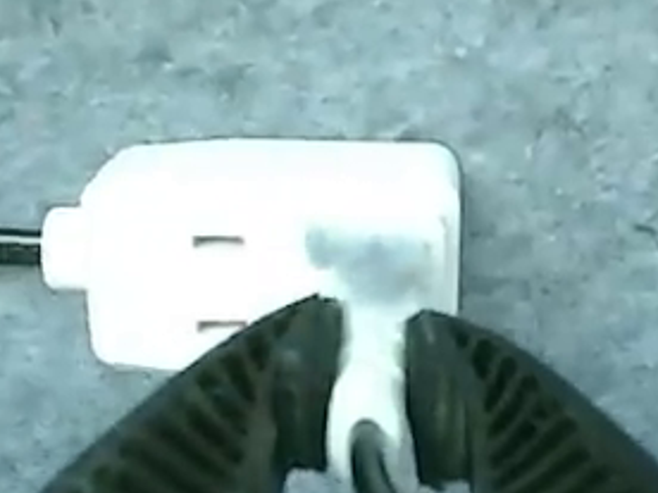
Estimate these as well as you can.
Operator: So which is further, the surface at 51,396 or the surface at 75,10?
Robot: surface at 51,396
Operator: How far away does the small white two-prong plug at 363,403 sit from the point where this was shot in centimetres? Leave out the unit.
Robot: 11.5
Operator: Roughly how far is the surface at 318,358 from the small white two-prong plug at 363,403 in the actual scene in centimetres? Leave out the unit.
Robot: 0.7
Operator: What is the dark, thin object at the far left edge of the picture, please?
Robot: A black power cord
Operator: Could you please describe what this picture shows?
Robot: Two dark, ribbed gripper fingers hold a white plug with a dark cord at a white power outlet block lying on a mottled blue-grey surface.
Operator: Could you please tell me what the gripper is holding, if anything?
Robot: A white plug
